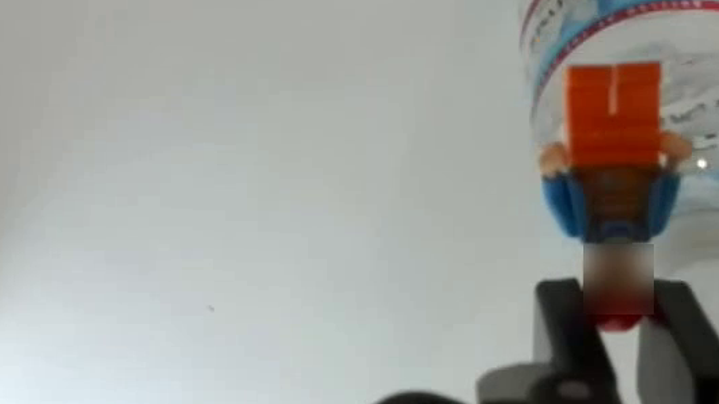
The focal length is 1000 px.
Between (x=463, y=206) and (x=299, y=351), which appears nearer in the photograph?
(x=463, y=206)

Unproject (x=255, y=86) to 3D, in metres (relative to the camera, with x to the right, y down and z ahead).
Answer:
(-0.042, -0.047, 0.413)

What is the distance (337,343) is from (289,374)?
38 millimetres

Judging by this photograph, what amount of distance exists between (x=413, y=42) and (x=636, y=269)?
9.67 inches

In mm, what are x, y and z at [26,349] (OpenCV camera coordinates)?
(-174, 78, 538)

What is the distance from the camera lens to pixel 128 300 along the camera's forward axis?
1.659ft

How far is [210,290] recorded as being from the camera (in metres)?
0.496

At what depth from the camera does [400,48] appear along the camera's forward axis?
39.5 centimetres

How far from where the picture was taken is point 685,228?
19.5 cm

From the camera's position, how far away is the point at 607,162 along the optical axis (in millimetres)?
159

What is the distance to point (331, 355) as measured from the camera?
0.521 m

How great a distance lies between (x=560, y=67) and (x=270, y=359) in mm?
330

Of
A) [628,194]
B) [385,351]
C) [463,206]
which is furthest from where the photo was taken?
[385,351]

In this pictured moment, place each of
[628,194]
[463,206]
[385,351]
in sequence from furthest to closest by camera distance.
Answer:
[385,351] > [463,206] > [628,194]

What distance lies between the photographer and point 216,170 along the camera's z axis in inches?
17.51

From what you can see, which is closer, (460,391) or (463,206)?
(463,206)

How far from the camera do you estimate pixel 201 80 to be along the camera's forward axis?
1.358 feet

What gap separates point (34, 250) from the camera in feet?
1.602

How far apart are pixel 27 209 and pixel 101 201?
3.6 centimetres

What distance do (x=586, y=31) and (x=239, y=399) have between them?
37.2 cm

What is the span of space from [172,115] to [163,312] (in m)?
0.125

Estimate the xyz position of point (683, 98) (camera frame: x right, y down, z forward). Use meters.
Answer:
(0.069, -0.022, 0.208)
